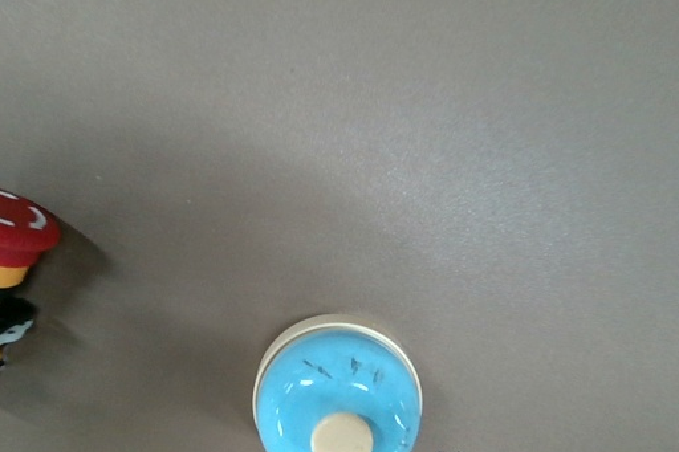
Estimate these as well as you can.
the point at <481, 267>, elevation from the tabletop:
0.0 cm.
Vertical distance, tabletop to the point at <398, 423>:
3.1 cm.
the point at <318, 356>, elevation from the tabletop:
2.6 cm.
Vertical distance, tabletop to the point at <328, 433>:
3.8 cm.
